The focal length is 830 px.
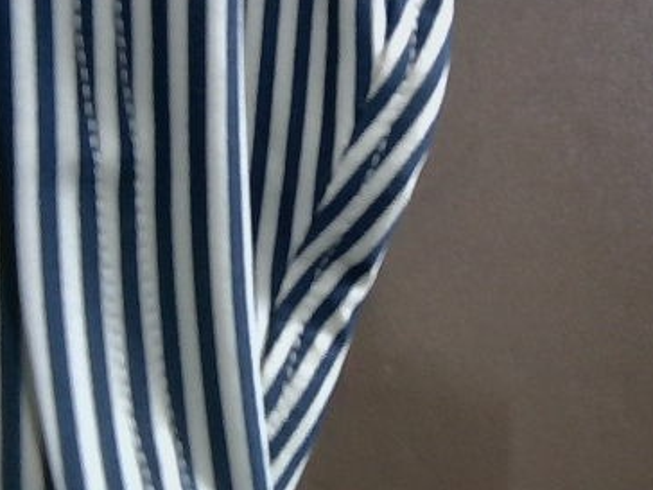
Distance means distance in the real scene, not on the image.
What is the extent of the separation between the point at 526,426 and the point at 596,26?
0.270 ft

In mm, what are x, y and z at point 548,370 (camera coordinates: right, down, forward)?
(45, 26, 169)

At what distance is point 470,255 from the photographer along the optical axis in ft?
0.534

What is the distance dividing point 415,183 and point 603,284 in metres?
0.047

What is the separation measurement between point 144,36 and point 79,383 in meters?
0.056

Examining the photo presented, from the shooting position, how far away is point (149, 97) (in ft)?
0.443

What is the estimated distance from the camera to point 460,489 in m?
0.166

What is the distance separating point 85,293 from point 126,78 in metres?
0.035

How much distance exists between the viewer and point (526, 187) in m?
0.165

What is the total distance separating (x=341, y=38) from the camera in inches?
5.71

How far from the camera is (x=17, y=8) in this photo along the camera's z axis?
0.129 metres

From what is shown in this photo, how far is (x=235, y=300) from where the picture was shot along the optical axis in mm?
138

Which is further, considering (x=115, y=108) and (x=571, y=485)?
(x=571, y=485)

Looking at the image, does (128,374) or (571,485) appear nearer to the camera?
(128,374)

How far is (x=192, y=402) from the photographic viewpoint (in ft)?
0.455

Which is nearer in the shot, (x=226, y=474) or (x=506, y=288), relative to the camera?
(x=226, y=474)

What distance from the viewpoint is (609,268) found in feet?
0.561

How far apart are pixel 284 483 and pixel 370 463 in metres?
0.018

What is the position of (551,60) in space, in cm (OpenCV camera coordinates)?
(4.5, -3.7, 16.5)

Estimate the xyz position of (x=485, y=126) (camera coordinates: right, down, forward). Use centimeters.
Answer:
(3.1, -2.3, 16.2)

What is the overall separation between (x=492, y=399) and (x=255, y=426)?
5.2cm
